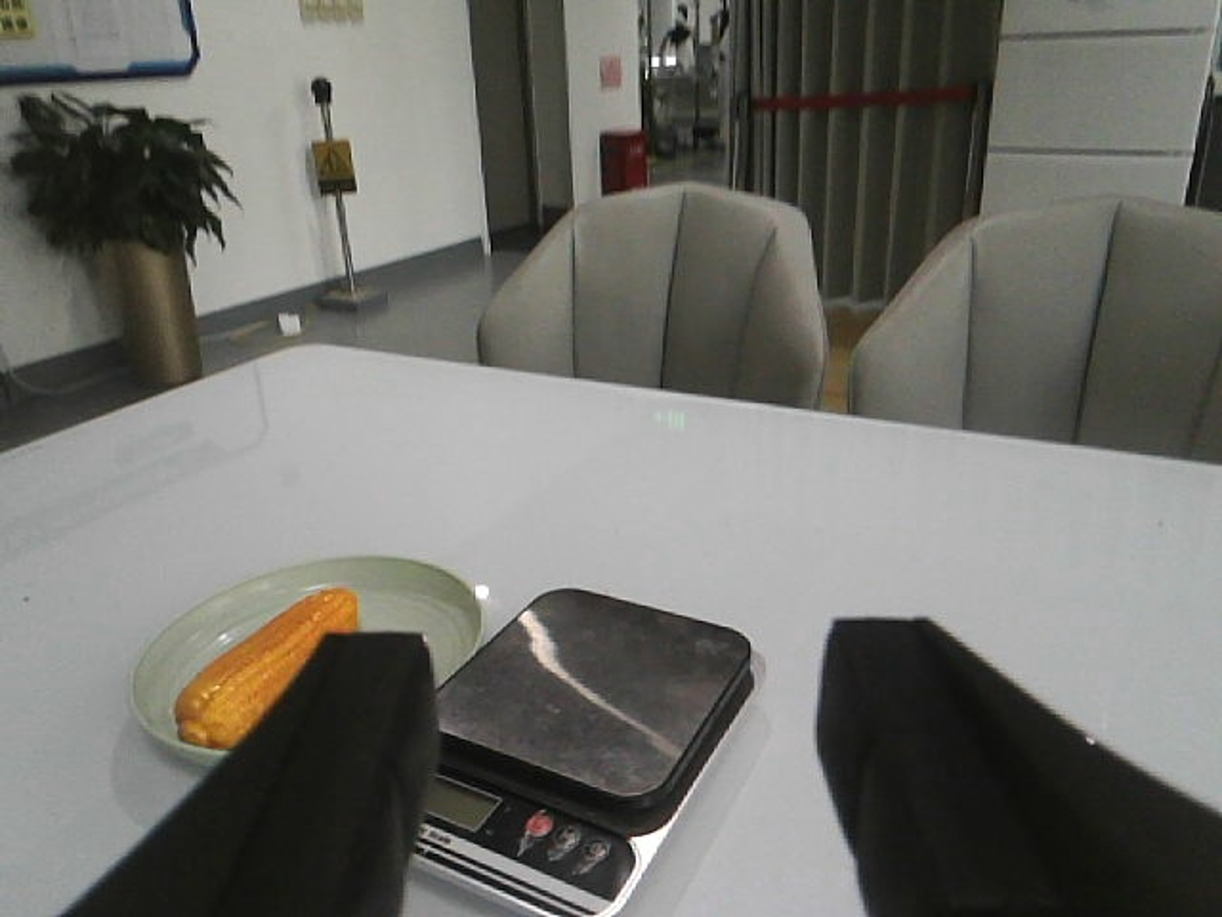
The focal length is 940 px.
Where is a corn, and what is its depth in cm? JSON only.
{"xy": [226, 698], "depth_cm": 48.3}
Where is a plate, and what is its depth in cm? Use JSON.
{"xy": [413, 597], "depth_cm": 62.1}
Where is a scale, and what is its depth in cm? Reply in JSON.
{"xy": [583, 721], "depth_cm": 45.9}
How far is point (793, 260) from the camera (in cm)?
118.7
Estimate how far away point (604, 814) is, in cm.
41.9
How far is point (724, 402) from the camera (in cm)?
97.9
